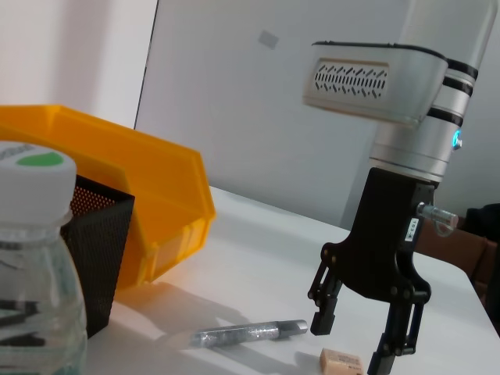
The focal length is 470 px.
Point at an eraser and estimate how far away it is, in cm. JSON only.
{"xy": [341, 362], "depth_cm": 38.6}
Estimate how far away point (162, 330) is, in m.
0.387
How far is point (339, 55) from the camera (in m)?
0.311
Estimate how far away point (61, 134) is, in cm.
52.3
